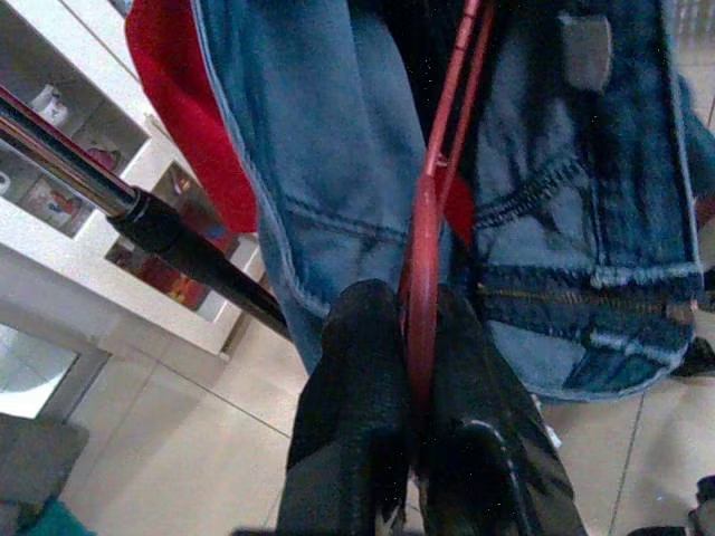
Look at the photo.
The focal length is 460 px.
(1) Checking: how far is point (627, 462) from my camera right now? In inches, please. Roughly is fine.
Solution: approx. 29 in
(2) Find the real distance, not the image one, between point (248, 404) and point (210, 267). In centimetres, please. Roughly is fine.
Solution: approx. 82 cm
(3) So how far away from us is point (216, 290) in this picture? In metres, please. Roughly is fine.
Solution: approx. 0.34 m
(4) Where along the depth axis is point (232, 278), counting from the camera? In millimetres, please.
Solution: approx. 341 mm
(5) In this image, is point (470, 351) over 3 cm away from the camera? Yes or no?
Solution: yes
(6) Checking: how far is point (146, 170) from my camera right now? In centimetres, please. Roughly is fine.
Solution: approx. 87 cm
